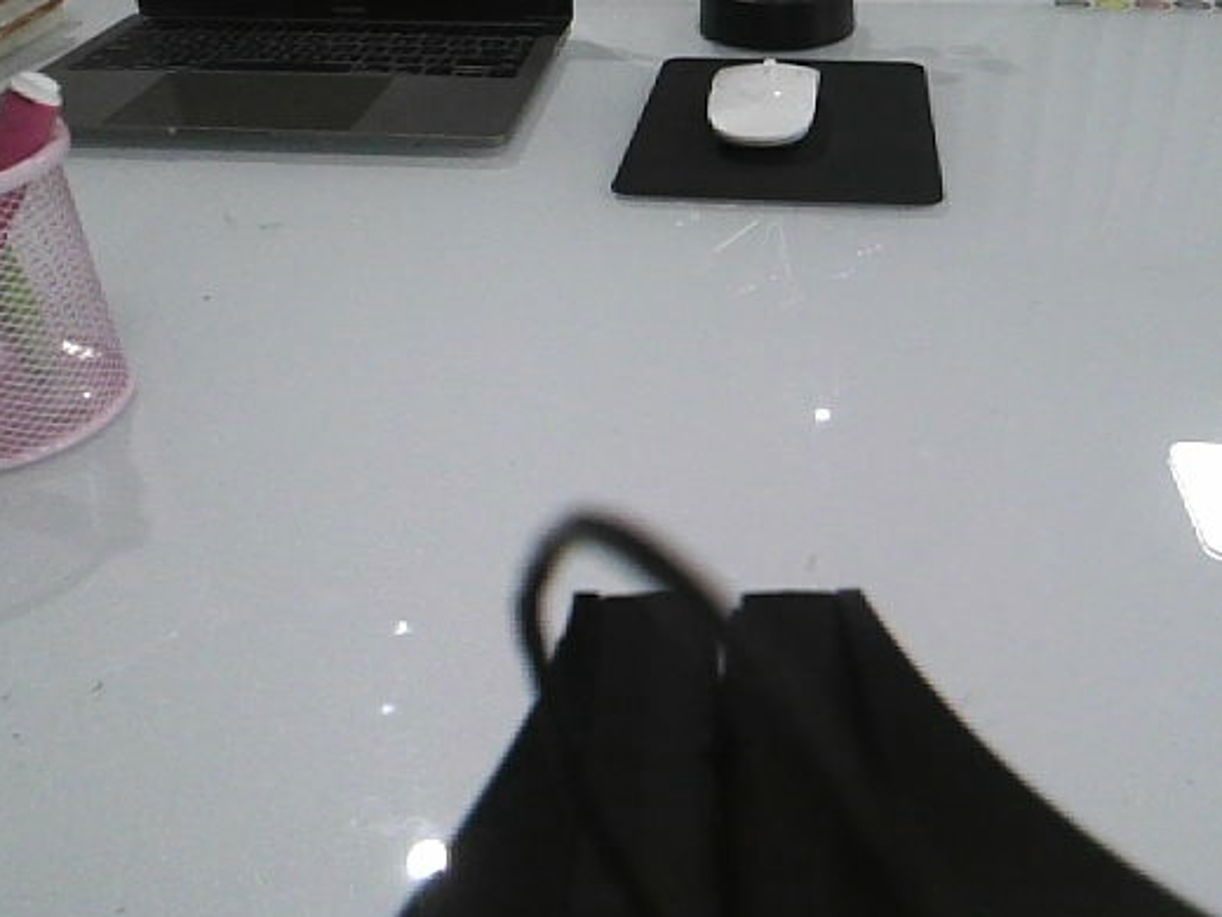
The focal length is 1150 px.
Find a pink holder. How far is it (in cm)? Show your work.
Location: (41, 370)
Edge pixels: (44, 149), (44, 454)
Size in the image = 454 - 149 = 305 px
Physical size ≈ 10.4 cm
Depth = focal length * physical size / size in the image = 1150 * 10.4 / 305 = 39.2 cm
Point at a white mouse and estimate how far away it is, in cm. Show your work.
Location: (762, 102)
Edge pixels: (708, 97), (813, 108)
Size in the image = sqrt((813 - 708)^2 + (108 - 97)^2) = 106 px
Physical size ≈ 5.7 cm
Depth = focal length * physical size / size in the image = 1150 * 5.7 / 106 = 61.8 cm
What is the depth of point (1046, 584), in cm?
34.1
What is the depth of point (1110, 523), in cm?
36.3
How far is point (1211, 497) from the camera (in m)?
0.374
